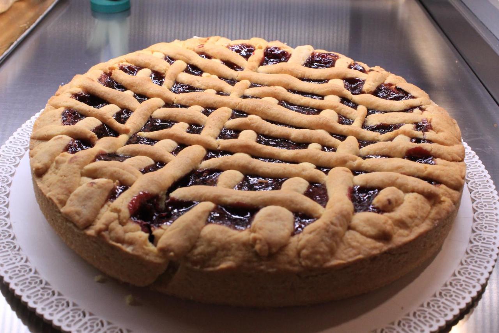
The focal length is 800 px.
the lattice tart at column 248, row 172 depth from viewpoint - 20in.
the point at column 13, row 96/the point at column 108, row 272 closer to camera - The point at column 108, row 272.
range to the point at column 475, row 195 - 23in.
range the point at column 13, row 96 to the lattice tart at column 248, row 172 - 11in.
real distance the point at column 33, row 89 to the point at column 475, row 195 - 15in.
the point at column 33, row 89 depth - 28in.
